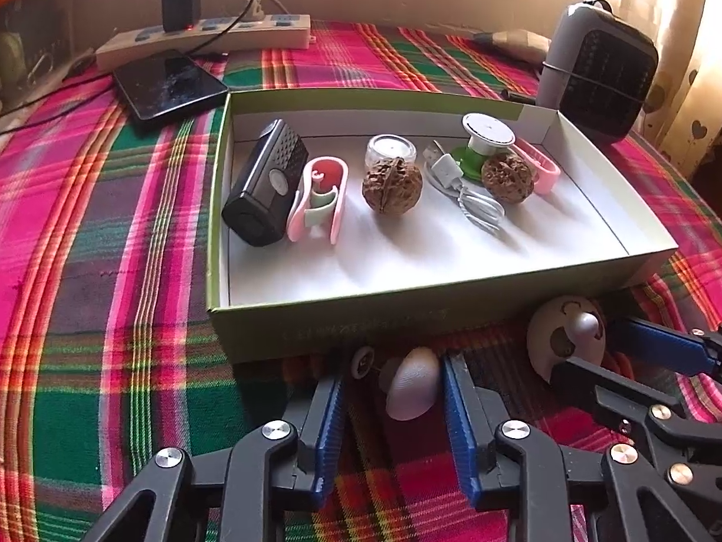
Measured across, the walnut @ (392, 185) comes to three centimetres.
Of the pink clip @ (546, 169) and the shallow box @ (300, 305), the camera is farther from the pink clip.
